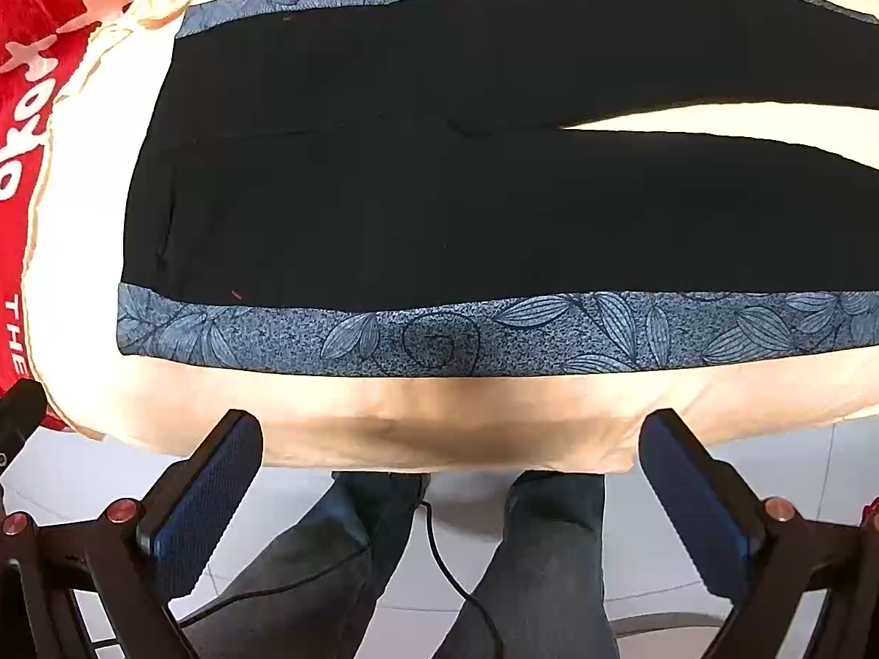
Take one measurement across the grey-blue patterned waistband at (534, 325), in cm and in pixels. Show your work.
True span ≈ 5.6 cm
Edges: (534, 375), (535, 296)
Span in pixels = sqrt((535 - 534)^2 + (375 - 296)^2) = 79 px
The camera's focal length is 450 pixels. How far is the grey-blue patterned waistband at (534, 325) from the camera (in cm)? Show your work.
Depth = focal length * true span / span in pixels = 450 * 5.6 / 79 = 31.9 cm
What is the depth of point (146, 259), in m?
0.366
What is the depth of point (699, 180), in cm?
29.9
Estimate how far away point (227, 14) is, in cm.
39.6
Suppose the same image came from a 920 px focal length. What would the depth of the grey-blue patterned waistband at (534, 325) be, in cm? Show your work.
Depth = focal length * true span / span in pixels = 920 * 5.6 / 79 = 65.2 cm
